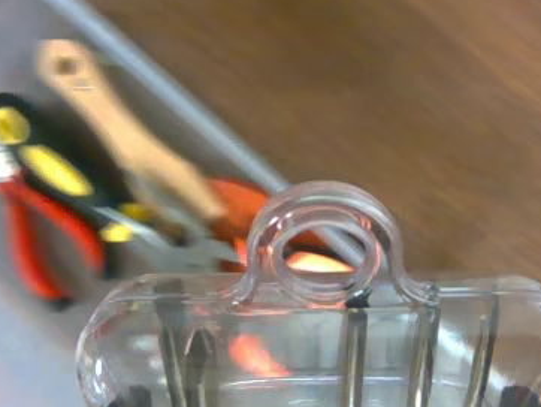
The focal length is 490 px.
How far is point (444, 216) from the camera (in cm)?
28.0
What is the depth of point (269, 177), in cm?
28.2
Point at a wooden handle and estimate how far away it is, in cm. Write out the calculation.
Pixel: (70, 71)
Endpoints: (43, 41), (210, 223)
Size in the image = √((210 − 43)² + (223 − 41)²) = 247 px
Physical size ≈ 13.3 cm
Depth = focal length × physical size / size in the image = 490 × 13.3 / 247 = 26.4 cm
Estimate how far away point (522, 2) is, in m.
0.266
